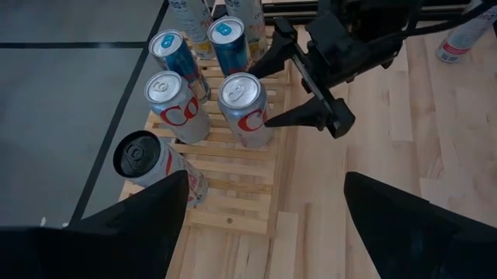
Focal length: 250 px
Which way should the end effector shift to line up with the silver Diet Coke can seen at 246,109, left or right?
left
